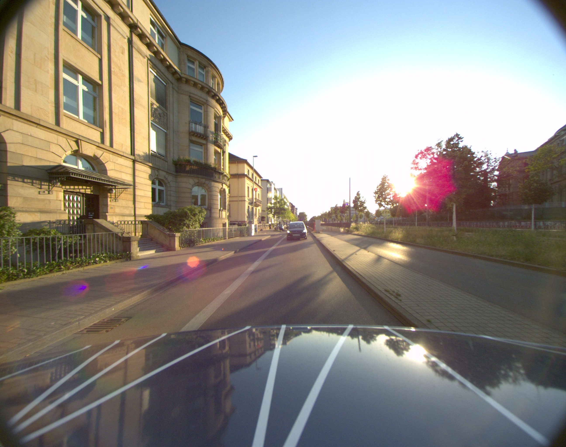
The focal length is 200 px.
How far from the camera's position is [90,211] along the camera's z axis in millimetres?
11944

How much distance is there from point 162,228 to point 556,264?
54.1ft

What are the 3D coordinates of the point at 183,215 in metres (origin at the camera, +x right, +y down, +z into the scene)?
(-5.93, -0.62, 11.73)

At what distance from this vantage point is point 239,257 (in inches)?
406

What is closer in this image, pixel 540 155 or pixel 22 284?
pixel 22 284

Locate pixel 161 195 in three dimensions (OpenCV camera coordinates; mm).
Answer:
(-10362, -2555, 16765)

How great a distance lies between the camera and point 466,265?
6.86m

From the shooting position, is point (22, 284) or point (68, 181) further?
point (68, 181)

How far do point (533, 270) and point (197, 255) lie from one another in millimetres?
12219

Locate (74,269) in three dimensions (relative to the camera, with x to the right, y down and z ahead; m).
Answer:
(-6.18, 1.30, 5.87)

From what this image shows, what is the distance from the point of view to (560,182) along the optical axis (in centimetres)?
4332

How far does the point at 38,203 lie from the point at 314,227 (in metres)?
26.2

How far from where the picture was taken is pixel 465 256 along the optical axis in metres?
7.85

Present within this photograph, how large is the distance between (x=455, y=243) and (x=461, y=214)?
163ft

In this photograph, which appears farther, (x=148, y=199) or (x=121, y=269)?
(x=148, y=199)

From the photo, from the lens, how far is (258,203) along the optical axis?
4027 cm

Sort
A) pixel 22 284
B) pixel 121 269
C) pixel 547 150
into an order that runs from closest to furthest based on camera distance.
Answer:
pixel 22 284 → pixel 121 269 → pixel 547 150

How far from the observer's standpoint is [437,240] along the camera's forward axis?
1166cm

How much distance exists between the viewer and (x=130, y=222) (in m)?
11.9

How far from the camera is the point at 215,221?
18.1 m

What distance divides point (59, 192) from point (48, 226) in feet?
5.09

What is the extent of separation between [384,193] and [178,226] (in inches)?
771

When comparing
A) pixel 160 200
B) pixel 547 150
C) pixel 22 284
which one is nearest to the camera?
pixel 22 284
